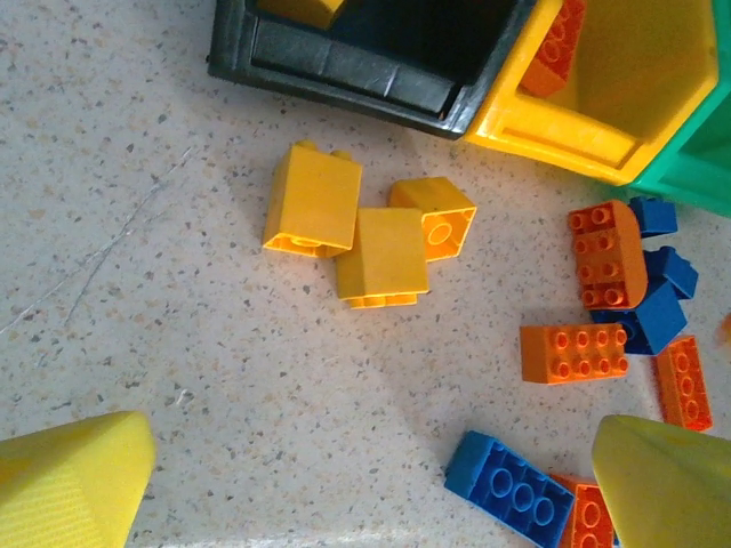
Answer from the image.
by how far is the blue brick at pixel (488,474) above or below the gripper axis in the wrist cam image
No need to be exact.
Down: 4 inches.
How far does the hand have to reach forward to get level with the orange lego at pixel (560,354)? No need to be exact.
Approximately 5 inches.
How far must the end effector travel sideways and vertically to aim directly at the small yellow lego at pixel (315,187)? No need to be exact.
Left: 1 inch, up: 1 inch.
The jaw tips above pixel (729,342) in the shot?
No.
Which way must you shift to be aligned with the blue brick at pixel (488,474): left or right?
Right.
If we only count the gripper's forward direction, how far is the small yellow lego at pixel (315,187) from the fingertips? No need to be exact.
Approximately 4 inches.
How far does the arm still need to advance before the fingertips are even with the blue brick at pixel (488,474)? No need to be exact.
Approximately 3 inches.
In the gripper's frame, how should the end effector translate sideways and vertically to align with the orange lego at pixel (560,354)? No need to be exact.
Move the gripper 4 inches to the right and 3 inches down.
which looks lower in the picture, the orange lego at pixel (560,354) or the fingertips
The fingertips are lower in the picture.
